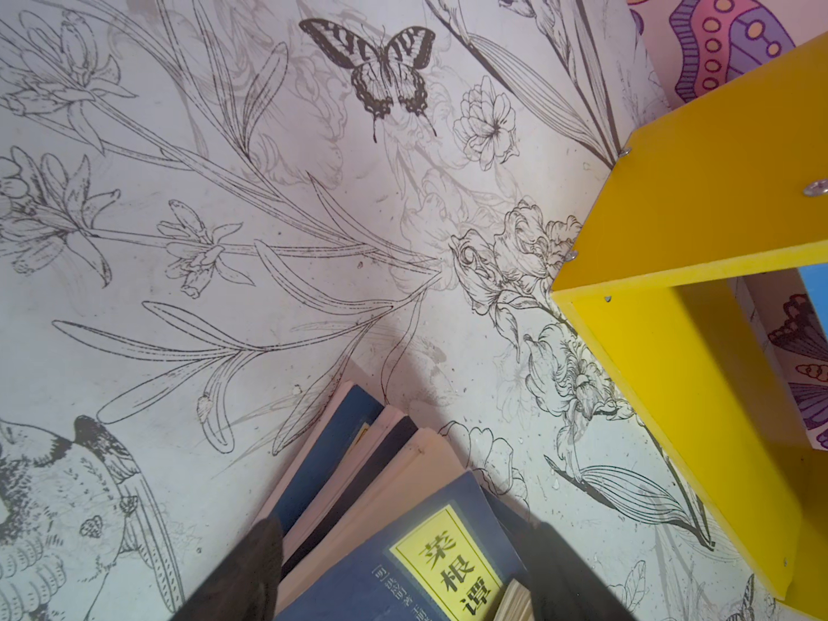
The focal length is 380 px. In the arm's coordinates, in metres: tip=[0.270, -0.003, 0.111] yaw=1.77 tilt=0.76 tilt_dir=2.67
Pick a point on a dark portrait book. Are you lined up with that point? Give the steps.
Dark portrait book: pixel (399, 610)
Where the gripper would land if it went straight down: (296, 467)
Offset right in the image ≈ 0.040 m
Offset up in the image ≈ -0.058 m
Image right, in the arm's axes = (cos(yaw), sin(yaw)) = (cos(1.77), sin(1.77)) = (-0.198, 0.980)
Image up, in the arm's axes = (-sin(yaw), cos(yaw)) = (-0.980, -0.198)
Move = offset right × image right + offset up × image up = 0.040 × (-0.198, 0.980) + (-0.058) × (-0.980, -0.198) = (0.049, 0.051) m
Target = tip + move = (0.270, -0.003) + (0.049, 0.051) = (0.319, 0.048) m
Distance to move = √(0.049² + 0.051²) = 0.071 m
Lined up (within 0.02 m)? 0.071 ≥ 0.02, so no
